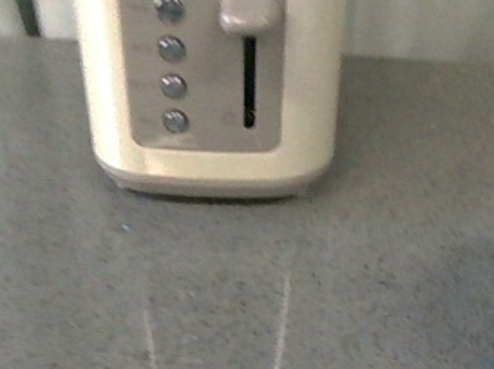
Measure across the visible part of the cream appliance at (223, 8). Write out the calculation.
True size ≈ 14.0 cm
Opposite edges: (76, 8), (344, 8)
Size in pixels = 344 − 76 = 268 px
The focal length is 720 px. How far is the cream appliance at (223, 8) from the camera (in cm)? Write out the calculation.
Distance from the camera = focal length × true size / size in pixels = 720 × 14.0 / 268 = 37.6 cm
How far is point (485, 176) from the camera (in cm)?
48.6
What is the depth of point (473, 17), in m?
0.638
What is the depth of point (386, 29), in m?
0.642
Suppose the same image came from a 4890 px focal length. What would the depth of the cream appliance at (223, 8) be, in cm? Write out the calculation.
Distance from the camera = focal length × true size / size in pixels = 4890 × 14.0 / 268 = 255.4 cm
